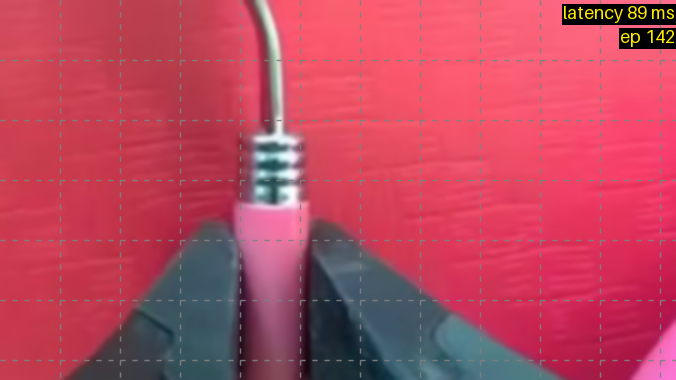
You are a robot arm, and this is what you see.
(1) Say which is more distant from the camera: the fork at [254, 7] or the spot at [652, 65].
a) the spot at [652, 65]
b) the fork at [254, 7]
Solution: a) the spot at [652, 65]
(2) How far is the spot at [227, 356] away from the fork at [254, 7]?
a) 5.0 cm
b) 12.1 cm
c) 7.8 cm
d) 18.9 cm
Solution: a) 5.0 cm
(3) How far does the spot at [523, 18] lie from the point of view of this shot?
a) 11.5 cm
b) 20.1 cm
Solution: a) 11.5 cm
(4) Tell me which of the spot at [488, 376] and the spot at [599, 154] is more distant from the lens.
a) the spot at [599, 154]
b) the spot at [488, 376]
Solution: a) the spot at [599, 154]
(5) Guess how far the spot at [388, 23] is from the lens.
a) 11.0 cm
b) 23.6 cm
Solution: a) 11.0 cm
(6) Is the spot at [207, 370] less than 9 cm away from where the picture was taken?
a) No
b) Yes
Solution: b) Yes
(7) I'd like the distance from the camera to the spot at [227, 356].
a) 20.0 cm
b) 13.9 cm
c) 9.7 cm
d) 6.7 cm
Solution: d) 6.7 cm
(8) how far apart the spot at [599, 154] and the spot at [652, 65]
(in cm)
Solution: 1.7 cm
